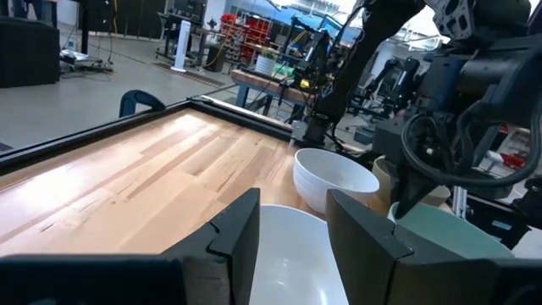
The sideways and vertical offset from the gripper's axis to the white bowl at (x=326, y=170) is 9.2 centimetres to the right and 15.5 centimetres down.
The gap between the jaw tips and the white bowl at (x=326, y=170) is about 43.2 centimetres.
